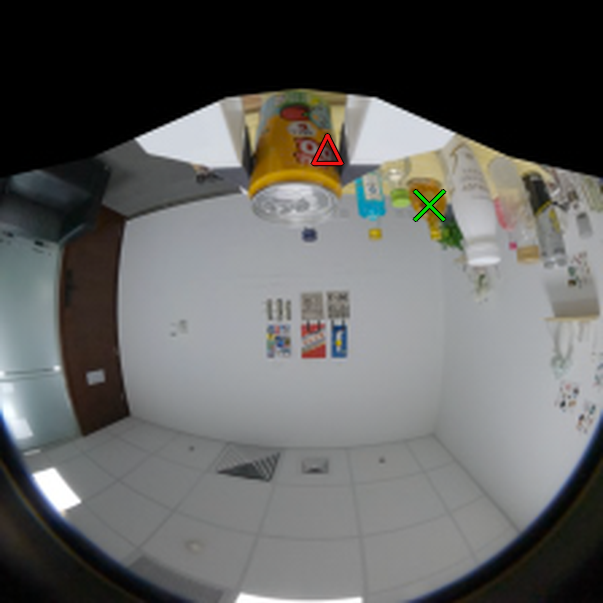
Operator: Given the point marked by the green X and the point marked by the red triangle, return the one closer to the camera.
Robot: point marked by the red triangle
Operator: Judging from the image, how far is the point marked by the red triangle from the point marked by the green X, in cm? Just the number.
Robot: 25
